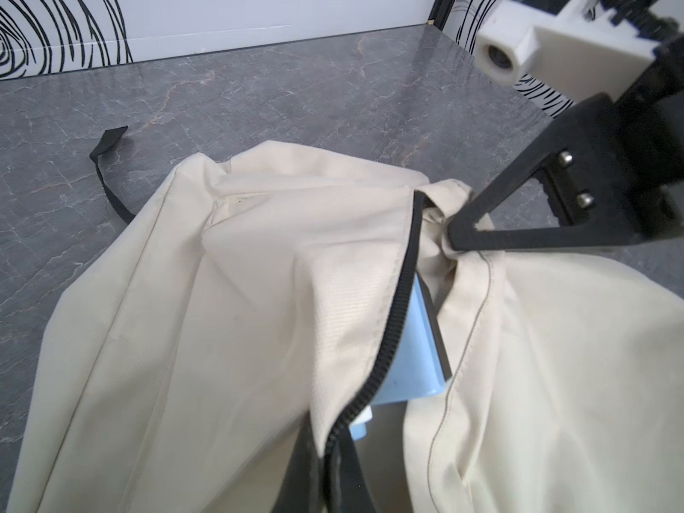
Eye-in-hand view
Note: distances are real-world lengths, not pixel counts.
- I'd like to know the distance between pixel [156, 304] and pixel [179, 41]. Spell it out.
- Seventeen inches
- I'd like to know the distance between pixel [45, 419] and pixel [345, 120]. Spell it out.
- Sixteen inches
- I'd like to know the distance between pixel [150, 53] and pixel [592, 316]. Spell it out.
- Twenty-three inches
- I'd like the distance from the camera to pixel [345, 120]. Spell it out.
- Sixteen inches
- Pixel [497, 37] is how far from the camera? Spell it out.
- Six inches
